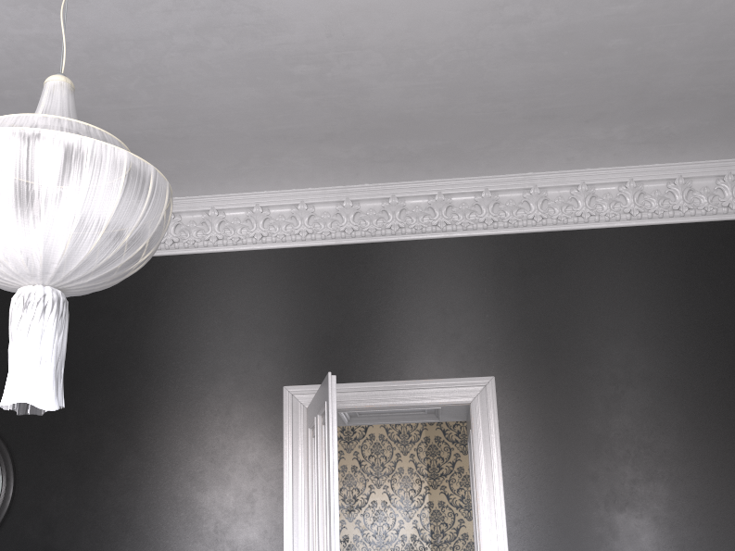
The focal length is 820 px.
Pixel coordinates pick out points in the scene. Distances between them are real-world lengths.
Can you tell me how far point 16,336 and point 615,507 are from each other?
3.86 meters

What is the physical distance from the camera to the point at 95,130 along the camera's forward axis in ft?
8.39

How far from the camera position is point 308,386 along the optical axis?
5409mm

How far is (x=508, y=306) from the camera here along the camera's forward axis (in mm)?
5498

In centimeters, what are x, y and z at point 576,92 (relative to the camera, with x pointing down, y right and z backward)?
(-103, 118, -472)

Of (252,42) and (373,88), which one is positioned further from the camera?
(373,88)

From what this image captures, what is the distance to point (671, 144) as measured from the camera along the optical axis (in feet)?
17.5

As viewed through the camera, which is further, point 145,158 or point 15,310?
point 145,158

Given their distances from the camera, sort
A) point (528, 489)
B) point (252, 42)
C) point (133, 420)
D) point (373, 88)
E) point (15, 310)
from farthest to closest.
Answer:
point (133, 420) > point (528, 489) > point (373, 88) > point (252, 42) > point (15, 310)

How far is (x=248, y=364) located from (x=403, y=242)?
1355mm

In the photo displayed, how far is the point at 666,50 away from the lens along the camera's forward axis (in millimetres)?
4371

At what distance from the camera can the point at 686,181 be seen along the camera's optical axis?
563cm

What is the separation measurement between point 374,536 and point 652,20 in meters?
10.6

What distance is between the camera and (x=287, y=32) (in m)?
4.11

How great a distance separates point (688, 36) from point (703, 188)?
1598 millimetres

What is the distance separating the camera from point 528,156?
5.43m

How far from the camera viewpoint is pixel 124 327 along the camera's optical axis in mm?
5680

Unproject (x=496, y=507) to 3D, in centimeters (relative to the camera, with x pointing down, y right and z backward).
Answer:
(144, 80, -505)

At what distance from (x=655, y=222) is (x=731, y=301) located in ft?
2.31

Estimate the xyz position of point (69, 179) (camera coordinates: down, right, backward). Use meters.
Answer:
(-0.27, -0.85, -2.33)

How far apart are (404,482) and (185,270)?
8.89 meters

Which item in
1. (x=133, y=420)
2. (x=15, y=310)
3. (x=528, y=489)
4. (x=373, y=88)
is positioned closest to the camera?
(x=15, y=310)
